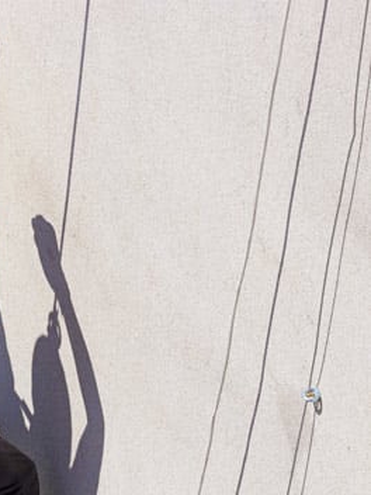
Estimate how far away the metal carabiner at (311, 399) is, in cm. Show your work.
Edge pixels: (305, 389), (322, 411)
True size: about 4.9 cm
Size in pixels = sqrt((322 - 305)^2 + (411 - 389)^2) = 28 px
Focal length: about 2130 px
Distance from the camera = focal length * true size / size in pixels = 2130 * 4.9 / 28 = 372.8 cm
